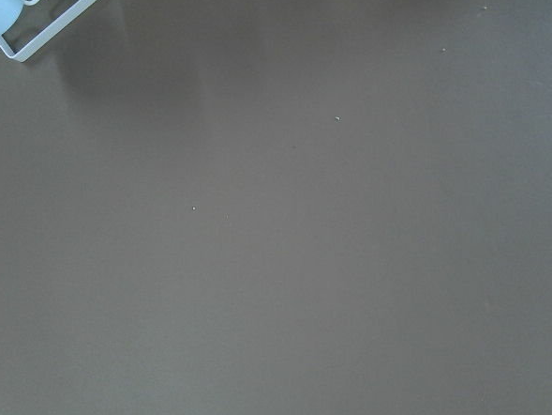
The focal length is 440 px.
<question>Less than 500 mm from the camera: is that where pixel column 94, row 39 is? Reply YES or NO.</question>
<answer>YES</answer>
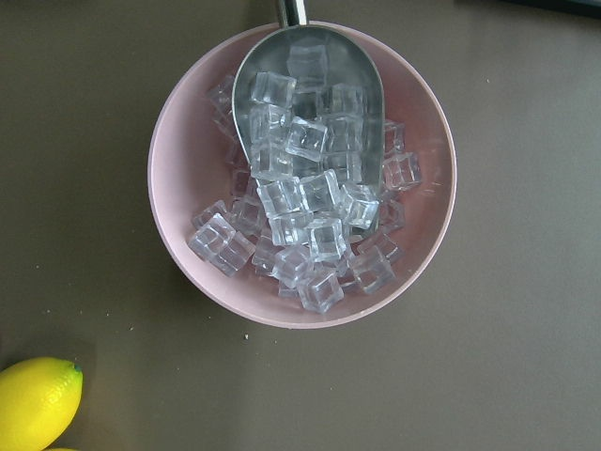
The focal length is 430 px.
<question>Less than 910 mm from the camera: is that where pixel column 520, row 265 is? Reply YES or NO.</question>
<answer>YES</answer>
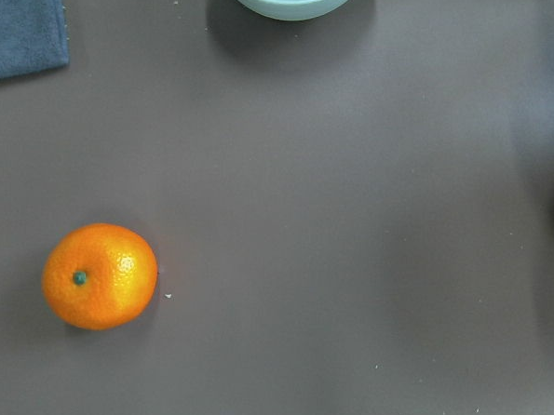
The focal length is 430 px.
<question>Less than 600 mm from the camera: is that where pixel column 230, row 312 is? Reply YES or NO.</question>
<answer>YES</answer>
